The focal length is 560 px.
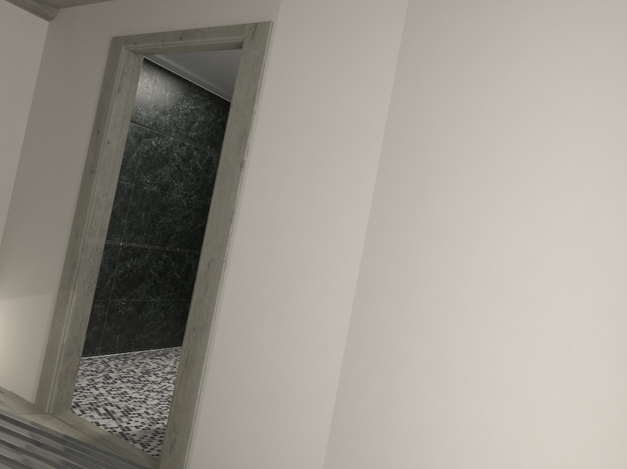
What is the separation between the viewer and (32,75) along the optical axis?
15.0 feet

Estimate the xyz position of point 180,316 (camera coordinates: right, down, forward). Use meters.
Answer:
(-1.43, 0.90, 6.38)

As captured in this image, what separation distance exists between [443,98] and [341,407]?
1514 millimetres

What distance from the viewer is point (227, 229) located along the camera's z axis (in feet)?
10.1

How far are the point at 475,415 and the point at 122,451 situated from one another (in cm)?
217

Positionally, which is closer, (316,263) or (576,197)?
(576,197)

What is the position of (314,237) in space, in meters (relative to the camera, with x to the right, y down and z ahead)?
(0.01, 0.01, 2.82)

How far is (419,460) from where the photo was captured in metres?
2.36

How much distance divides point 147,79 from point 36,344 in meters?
2.63

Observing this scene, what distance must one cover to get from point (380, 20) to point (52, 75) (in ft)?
9.30

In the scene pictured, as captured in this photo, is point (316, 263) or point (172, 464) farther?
point (172, 464)

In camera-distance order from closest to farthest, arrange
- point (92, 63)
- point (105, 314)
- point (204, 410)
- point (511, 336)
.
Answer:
point (511, 336) < point (204, 410) < point (92, 63) < point (105, 314)

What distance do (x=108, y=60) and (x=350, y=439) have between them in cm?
298

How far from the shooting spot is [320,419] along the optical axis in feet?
8.84

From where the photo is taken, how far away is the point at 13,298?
172 inches

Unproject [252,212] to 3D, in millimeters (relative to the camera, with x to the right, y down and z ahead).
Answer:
(-313, -116, 3011)

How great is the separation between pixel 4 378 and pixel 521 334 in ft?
12.2

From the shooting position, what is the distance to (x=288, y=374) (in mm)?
2803

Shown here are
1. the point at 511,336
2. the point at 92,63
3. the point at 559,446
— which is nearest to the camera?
the point at 559,446

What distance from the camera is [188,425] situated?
3051mm

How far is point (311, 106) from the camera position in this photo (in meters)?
2.91

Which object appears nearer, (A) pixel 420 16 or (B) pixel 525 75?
(B) pixel 525 75

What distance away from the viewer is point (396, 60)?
2.70m
